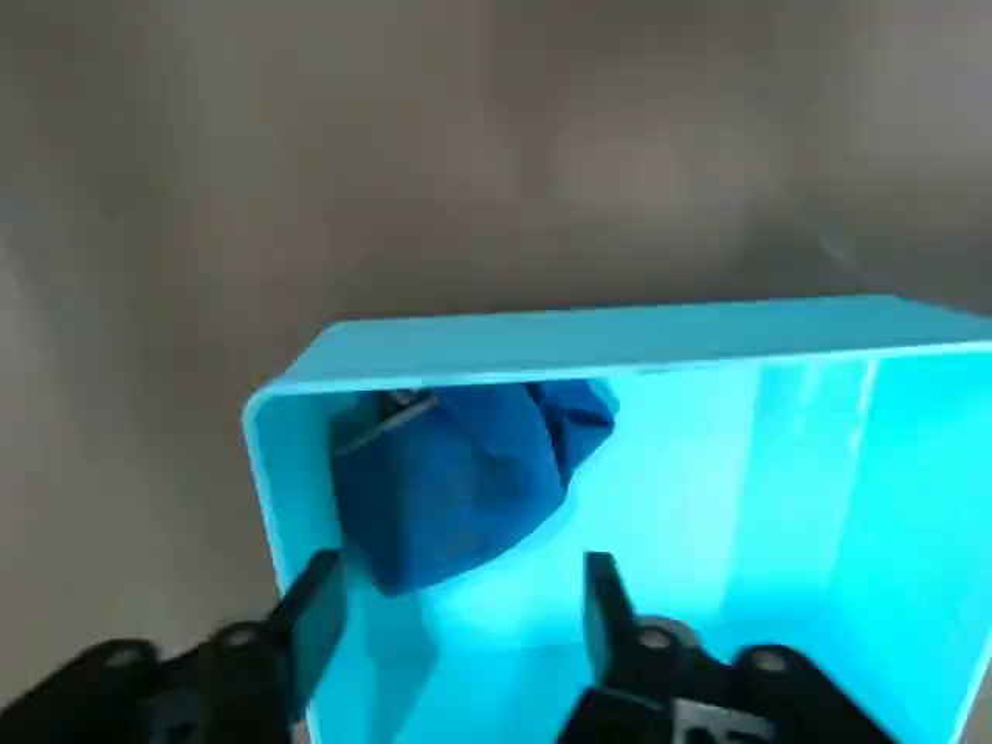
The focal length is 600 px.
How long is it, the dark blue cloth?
146 millimetres
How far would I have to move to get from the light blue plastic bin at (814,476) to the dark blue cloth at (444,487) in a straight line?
217 millimetres
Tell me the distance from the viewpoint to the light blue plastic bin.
350 millimetres
